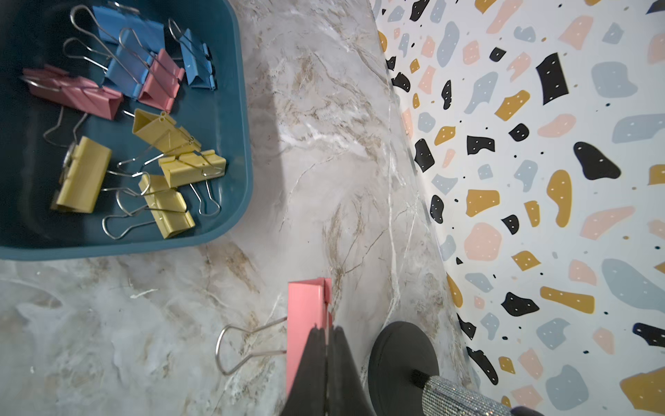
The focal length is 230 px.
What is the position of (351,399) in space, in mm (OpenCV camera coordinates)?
(6, 47, 60)

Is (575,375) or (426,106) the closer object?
(575,375)

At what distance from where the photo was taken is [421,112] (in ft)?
1.475

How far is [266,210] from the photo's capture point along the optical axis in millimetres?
265

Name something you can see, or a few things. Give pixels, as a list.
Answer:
- pink binder clip (305, 306)

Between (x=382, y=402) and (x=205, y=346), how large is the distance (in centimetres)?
19.9

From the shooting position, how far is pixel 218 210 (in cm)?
23.4

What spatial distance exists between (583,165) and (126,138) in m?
0.498

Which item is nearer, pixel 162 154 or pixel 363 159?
pixel 162 154

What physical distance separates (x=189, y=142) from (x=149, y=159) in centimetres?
4.1

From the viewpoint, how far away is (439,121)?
422 mm

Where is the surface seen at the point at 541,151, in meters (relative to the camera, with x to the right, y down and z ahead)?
(0.285, -0.068, 0.310)

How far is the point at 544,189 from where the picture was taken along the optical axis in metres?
0.311

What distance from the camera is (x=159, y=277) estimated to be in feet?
0.661

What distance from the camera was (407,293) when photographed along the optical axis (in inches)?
13.47

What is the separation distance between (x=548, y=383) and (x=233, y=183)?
0.477m

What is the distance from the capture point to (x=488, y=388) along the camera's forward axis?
1.257 feet
